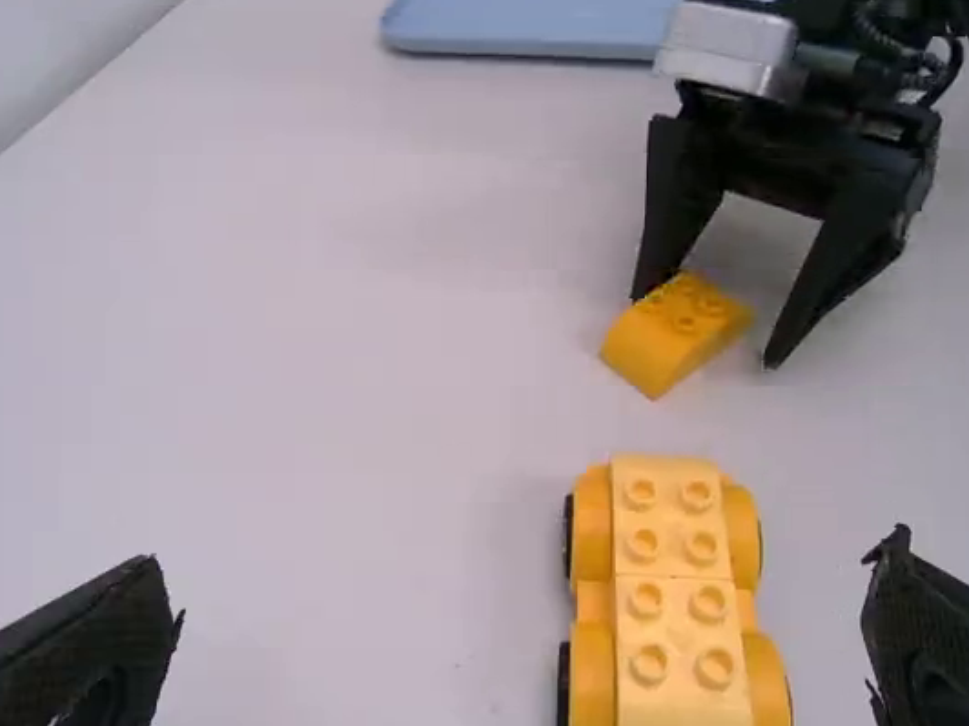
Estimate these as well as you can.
Looking down the gripper's axis, the fingertips are behind the yellow block at 674,328 by 7.2 inches.
To bring the tool in line with the yellow block at 674,328, nudge it right.
